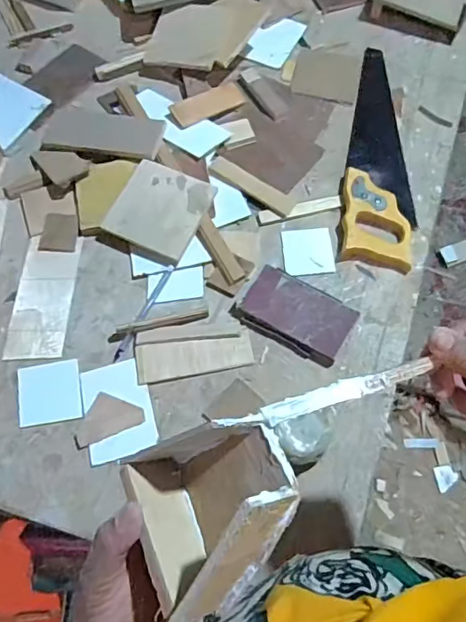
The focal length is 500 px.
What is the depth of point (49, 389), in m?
0.583
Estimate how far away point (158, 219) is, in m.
0.654
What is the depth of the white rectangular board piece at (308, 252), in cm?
67.4
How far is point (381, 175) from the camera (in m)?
0.721
